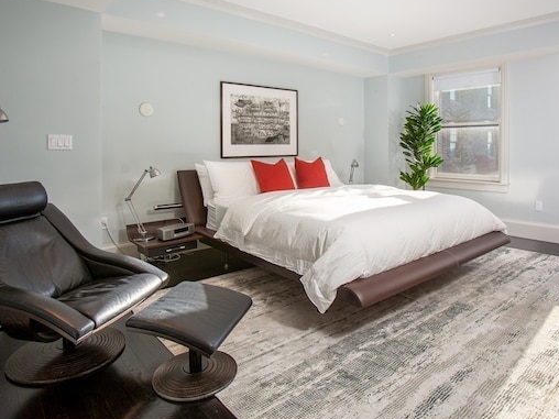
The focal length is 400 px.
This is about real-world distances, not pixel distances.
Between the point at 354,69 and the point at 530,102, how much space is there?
2319 millimetres

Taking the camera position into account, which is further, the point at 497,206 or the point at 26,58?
the point at 497,206

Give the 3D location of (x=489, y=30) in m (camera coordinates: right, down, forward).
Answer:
(2.55, -2.18, 4.68)

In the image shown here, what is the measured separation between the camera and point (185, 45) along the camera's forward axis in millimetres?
4402

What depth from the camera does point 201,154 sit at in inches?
183

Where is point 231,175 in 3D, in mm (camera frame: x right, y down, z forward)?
(-520, -377, 4412)

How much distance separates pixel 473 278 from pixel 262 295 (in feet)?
6.28

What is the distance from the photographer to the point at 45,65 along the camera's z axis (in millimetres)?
3210

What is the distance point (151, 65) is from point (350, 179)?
3.24 metres

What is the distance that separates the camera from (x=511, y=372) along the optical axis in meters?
2.09

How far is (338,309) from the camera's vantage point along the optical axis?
2946 millimetres

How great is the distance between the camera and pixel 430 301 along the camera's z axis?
307 cm

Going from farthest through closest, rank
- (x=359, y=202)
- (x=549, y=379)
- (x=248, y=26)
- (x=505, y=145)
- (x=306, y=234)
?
(x=505, y=145), (x=248, y=26), (x=359, y=202), (x=306, y=234), (x=549, y=379)

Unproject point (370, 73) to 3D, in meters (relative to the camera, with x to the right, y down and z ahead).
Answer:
(1.36, -2.04, 5.85)

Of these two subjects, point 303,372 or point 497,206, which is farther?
point 497,206

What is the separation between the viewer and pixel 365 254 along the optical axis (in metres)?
2.67

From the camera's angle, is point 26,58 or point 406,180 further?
point 406,180

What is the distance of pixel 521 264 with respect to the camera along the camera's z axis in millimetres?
3909

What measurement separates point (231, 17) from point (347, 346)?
346 centimetres

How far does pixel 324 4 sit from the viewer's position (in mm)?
3989

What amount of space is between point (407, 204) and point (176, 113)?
8.67ft

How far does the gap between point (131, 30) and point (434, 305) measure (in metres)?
3.68

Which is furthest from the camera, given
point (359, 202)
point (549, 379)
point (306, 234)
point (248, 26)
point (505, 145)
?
point (505, 145)
